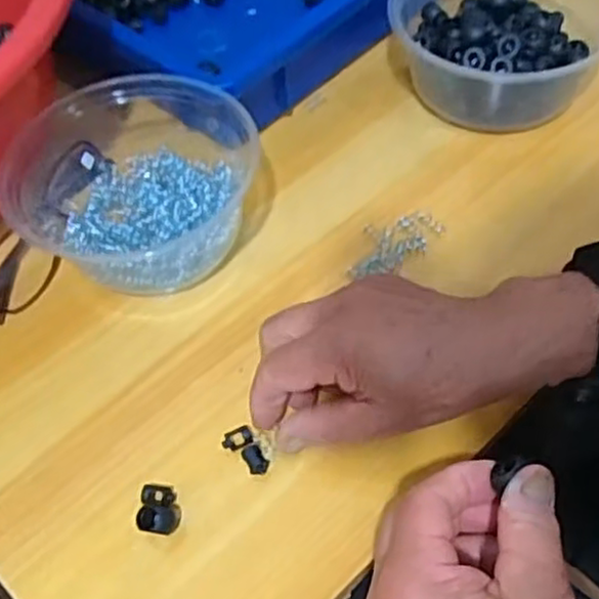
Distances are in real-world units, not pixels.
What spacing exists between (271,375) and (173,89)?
8.10 inches

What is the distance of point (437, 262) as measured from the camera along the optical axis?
417 millimetres

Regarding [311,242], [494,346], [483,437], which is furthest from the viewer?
[311,242]

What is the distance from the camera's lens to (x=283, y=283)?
419 millimetres

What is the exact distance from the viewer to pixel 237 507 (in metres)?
0.334

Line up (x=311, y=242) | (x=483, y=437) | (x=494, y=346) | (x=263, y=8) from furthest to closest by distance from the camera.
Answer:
(x=263, y=8)
(x=311, y=242)
(x=483, y=437)
(x=494, y=346)

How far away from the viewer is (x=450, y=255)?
41.9 centimetres

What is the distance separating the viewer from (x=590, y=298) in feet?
1.000

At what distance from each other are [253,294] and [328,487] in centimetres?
13.0

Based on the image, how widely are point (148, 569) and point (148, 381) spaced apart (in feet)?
0.342

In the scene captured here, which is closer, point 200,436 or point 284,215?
point 200,436

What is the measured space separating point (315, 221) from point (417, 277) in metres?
0.074

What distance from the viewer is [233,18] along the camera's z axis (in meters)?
0.582

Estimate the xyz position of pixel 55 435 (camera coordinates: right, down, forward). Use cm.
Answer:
(-12.4, 7.1, 36.8)

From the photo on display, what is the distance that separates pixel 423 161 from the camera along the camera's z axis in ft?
1.532

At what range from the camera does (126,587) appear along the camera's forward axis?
31.5cm

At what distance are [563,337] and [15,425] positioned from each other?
0.899 ft

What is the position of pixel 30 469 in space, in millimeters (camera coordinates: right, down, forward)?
(-133, 86, 356)

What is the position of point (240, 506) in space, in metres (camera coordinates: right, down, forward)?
(-0.028, 0.100, 0.333)

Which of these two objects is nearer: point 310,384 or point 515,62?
point 310,384

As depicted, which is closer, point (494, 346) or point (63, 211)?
point (494, 346)

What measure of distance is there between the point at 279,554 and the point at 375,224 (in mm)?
209

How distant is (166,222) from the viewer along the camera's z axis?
0.429 meters
